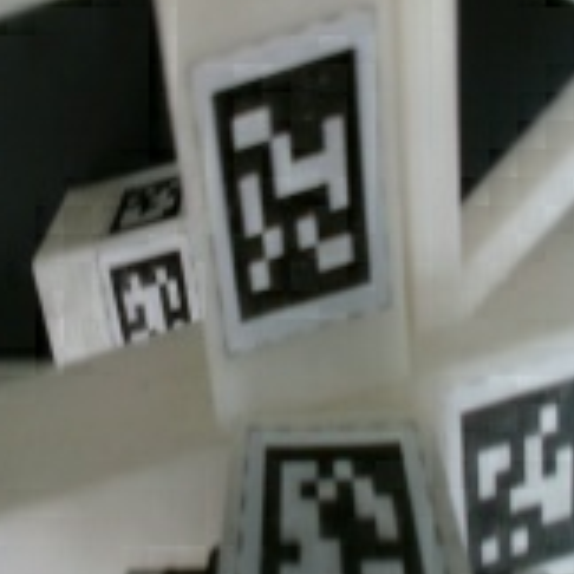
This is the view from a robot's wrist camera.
### Estimate the camera's range to the point at 387,253.
[A] 0.077m
[B] 0.049m
A

### what is distance of the point at 168,554 to the camera
[A] 0.053m
[B] 0.087m
B

### Estimate the distance from the camera to the point at 221,93.
[A] 0.021m
[B] 0.073m
[C] 0.039m
B

### Does the point at 129,444 lie beyond 0.038m of the camera?
[A] Yes
[B] No
A

### What is the distance between the camera and the point at 267,76?
[A] 0.072m
[B] 0.040m
[C] 0.131m
[D] 0.022m
A

